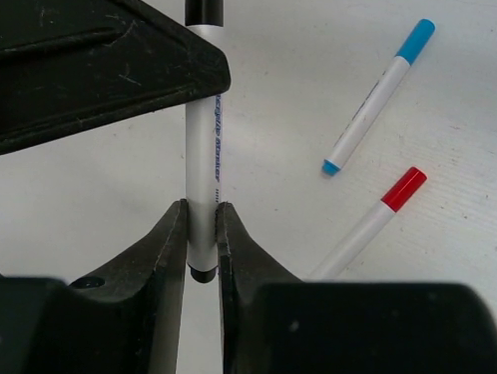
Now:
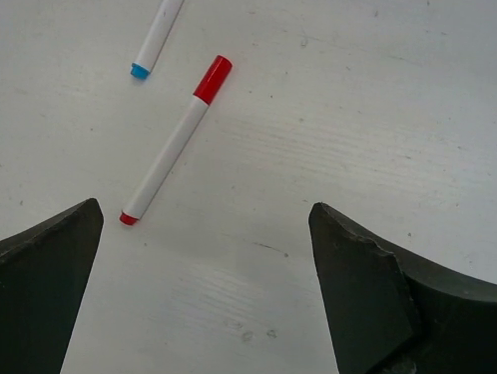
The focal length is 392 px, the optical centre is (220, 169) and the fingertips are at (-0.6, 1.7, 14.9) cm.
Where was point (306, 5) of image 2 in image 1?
out of view
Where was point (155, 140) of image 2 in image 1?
[335, 234]
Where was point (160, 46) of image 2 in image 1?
[354, 146]
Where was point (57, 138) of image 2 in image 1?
[243, 211]
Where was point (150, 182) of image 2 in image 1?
[325, 272]
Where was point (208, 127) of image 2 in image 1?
[391, 233]
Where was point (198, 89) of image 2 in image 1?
[386, 196]
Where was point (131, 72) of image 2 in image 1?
[322, 167]
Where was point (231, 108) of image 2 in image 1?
[418, 220]
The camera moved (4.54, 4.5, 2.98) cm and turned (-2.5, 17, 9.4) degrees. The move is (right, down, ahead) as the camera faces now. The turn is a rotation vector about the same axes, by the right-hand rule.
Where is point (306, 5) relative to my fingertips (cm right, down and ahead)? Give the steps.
In image 1: out of view, so can't triangulate
Depth by eye: about 24.8 cm
Right of the camera = (x - centre x) * depth / focal length = (306 - 220) * 24.8 / 392 = 5.4 cm
Down from the camera = (y - centre y) * depth / focal length = (5 - 169) * 24.8 / 392 = -10.4 cm
From the fingertips = (right, down, depth) - fingertips = (5.4, -10.4, 24.8) - (-0.6, 1.7, 14.9) = (6.0, -12.1, 9.9) cm
Would the fingertips close on that exact spot? no
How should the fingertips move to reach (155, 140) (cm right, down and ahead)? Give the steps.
In image 1: (335, 234)
Lens distortion: small
Without the rotation = (335, 234) rotated by (2.5, -17, -9.4) degrees = (223, 205)
Parallax in x = 223 - 155 = 68 px
Pixels from centre = 223 - 220 = 3 px
Depth = (focal length * move right - pixels from centre * move ahead) / parallax = (392 * 4.54 - 3 * 2.98) / 68 = (1779.68 - 8.94) / 68 = 1770.74 / 68 = 26.0 cm
Right of the camera = (x - centre x) * depth / focal length = (155 - 220) * 26.0 / 392 = -4.3 cm
Down from the camera = (y - centre y) * depth / focal length = (140 - 169) * 26.0 / 392 = -1.9 cm
From the fingertips = (right, down, depth) - fingertips = (-4.3, -1.9, 26.0) - (-0.6, 1.7, 14.9) = (-3.7, -3.6, 11.1) cm
Would the fingertips close on that exact spot? no
